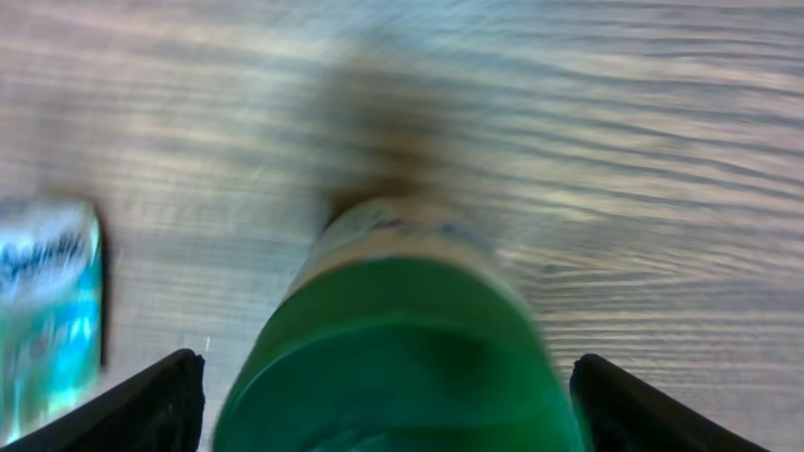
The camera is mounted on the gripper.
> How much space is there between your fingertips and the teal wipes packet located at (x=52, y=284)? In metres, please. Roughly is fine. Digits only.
0.11
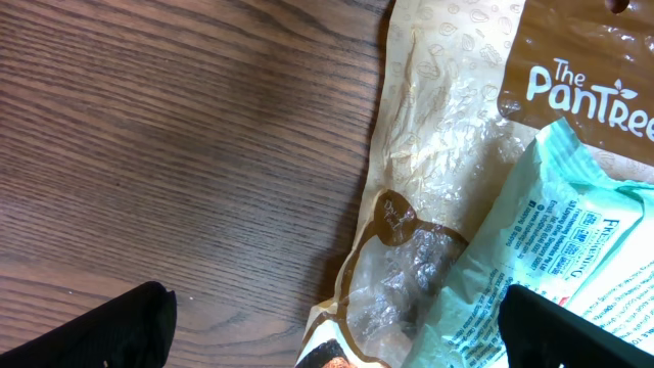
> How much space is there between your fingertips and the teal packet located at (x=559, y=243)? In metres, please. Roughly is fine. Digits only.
0.07
